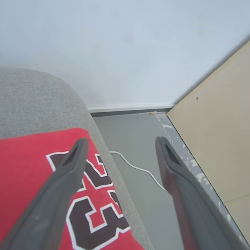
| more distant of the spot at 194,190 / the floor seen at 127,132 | the floor seen at 127,132 |
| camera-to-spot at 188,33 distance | 54.4cm |
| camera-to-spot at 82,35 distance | 40.6cm |
